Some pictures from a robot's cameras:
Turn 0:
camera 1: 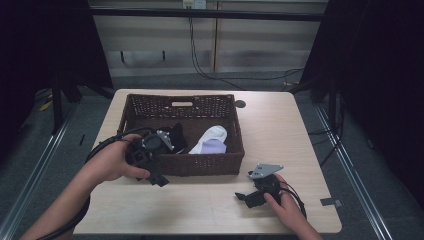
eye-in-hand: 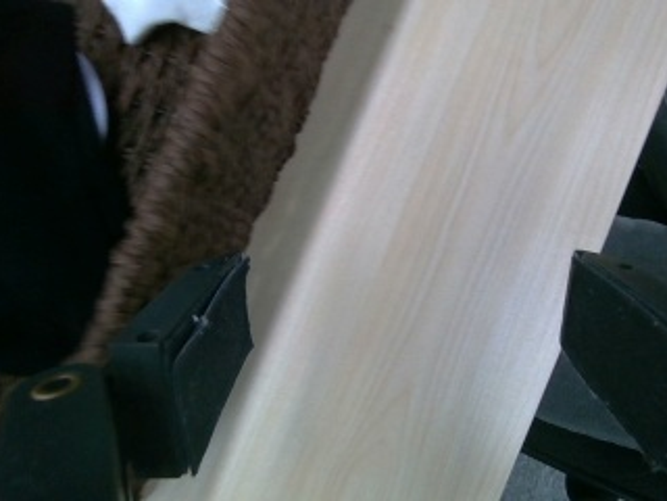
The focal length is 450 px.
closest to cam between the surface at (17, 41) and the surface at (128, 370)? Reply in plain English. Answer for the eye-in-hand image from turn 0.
I'd say the surface at (128, 370).
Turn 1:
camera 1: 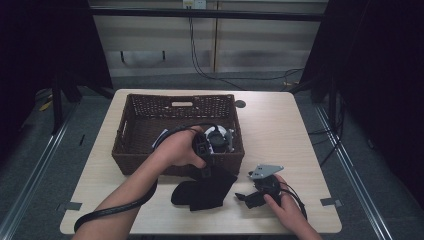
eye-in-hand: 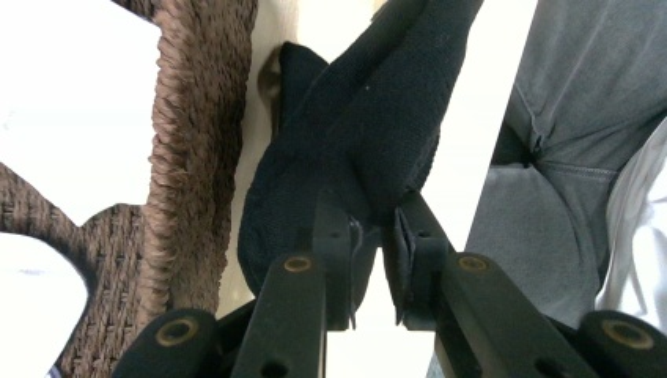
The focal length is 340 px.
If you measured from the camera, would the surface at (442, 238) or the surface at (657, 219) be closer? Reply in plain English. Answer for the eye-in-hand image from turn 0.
The surface at (442, 238) is closest.
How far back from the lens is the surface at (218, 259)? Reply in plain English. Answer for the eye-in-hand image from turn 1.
Somewhere near 0.195 m.
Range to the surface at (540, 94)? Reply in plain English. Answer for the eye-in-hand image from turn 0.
Depth: 0.231 m.
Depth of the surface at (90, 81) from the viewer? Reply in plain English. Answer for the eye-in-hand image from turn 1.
Its depth is about 0.177 m.
